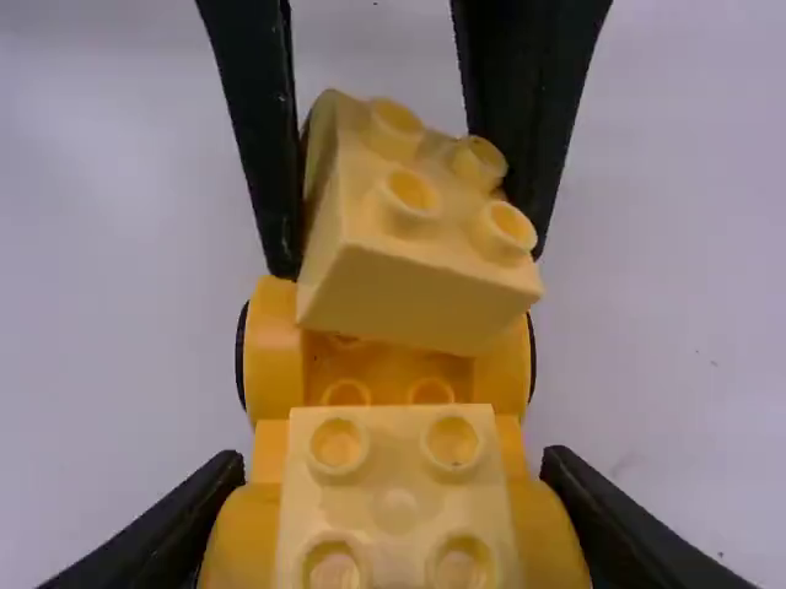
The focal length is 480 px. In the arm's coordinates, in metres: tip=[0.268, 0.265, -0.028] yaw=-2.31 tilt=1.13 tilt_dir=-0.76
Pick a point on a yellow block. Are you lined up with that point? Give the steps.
Yellow block: at (418, 298)
Going straight down, the gripper lands at: (397, 476)
Offset right in the picture ~ 0.001 m
Offset up in the picture ~ 0.012 m
Picture right, in the arm's axes = (cos(yaw), sin(yaw)) = (cos(-2.31), sin(-2.31)) = (-0.674, -0.739)
Picture up, in the arm's axes = (-sin(yaw), cos(yaw)) = (0.739, -0.674)
Move = offset right * picture right + offset up * picture up = 0.001 * (-0.674, -0.739) + 0.012 * (0.739, -0.674) = (0.008, -0.009) m
Goal = tip + move = (0.268, 0.265) + (0.008, -0.009) = (0.276, 0.256) m
Length of the move = sqrt(0.008**2 + (-0.009)**2) = 0.012 m
Lined up (within 0.02 m)? 0.012 < 0.02, so yes
